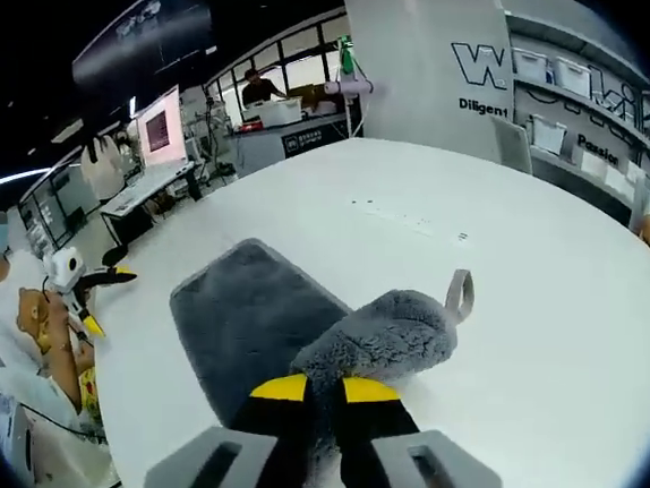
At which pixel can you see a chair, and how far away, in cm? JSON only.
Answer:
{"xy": [514, 142], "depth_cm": 85.9}

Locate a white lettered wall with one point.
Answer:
(460, 71)

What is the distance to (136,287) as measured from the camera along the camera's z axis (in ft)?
1.213

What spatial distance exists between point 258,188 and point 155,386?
56.9cm

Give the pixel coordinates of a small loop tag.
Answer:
(456, 292)

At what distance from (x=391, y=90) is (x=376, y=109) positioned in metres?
0.300

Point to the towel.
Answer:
(386, 337)

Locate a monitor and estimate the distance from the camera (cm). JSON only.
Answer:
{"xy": [156, 128], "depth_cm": 55.5}

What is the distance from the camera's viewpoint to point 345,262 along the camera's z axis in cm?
34.8

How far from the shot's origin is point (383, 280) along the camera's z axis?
30.8 centimetres

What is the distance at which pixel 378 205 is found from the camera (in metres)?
0.478

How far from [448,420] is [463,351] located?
7.9 centimetres

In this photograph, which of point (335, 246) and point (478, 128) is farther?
point (478, 128)

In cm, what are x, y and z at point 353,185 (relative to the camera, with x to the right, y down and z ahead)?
(7.2, -14.7, 58.1)

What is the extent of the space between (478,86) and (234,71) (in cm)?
518.1

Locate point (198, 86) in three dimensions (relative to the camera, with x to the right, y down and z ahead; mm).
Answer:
(-2966, -3818, 4187)

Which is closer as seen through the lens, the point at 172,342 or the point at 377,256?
the point at 172,342

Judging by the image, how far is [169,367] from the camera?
8.89 inches

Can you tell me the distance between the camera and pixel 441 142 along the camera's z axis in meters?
2.153

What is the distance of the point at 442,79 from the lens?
1.759m

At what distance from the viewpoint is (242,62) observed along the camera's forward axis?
4.008 meters

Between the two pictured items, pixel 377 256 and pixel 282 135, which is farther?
pixel 282 135
